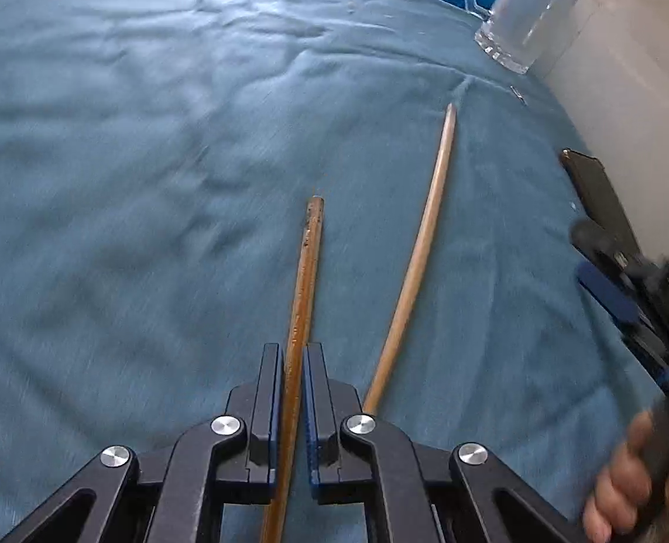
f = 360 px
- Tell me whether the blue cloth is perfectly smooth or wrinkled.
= Slightly wrinkled
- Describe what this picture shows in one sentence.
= Two thin wooden sticks, one darker and one paler, lie on a blue cloth in front of a black gripper's jaws, with a clear glass vessel at the top right and part of a hand and another dark device at the right edge.
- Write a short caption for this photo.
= A black gripper reaches toward two wooden sticks on a blue cloth.
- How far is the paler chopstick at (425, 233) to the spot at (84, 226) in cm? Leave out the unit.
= 16.0
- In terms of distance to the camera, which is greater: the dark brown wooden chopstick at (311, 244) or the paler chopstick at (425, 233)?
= paler chopstick
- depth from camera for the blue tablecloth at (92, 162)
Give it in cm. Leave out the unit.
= 13.5
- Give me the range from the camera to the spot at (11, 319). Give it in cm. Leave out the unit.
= 9.7
